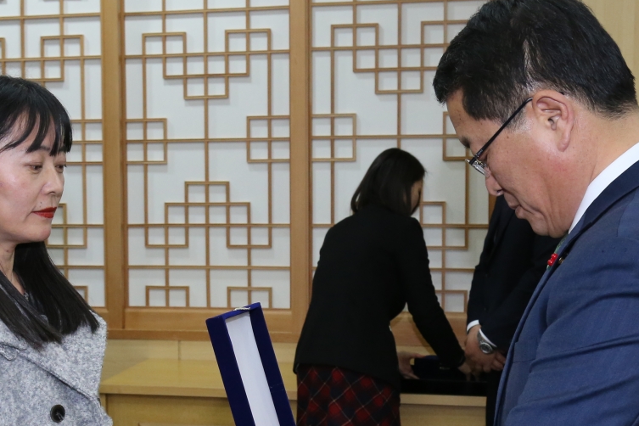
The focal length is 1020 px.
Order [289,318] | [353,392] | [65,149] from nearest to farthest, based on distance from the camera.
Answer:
[65,149] < [353,392] < [289,318]

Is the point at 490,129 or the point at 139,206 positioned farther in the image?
the point at 139,206

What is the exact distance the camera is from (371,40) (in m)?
4.28

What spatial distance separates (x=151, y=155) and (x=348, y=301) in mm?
1426

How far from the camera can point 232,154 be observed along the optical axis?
4361mm

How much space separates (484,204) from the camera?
427 cm

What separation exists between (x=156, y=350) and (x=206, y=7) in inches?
57.9

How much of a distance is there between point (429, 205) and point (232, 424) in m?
1.28

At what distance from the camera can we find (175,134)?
14.4 feet

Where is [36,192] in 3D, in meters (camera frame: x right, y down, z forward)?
(-0.43, -0.03, 1.53)

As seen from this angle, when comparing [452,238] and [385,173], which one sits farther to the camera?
[452,238]

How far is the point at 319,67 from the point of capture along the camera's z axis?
14.1 ft

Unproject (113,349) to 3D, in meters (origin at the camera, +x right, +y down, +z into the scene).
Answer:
(-0.90, 0.59, 4.39)

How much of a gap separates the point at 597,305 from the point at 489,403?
2.29 meters

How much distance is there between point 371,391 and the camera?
334cm

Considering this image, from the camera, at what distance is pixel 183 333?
4.34m

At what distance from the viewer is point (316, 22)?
430cm

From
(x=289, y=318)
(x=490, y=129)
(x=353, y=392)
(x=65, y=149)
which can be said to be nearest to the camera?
(x=490, y=129)

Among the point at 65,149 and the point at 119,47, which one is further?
the point at 119,47

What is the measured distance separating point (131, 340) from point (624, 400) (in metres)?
3.46

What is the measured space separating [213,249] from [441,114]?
3.59 ft

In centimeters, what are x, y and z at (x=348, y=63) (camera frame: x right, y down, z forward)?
(11, -61, 429)

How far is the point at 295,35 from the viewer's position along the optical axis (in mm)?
4242
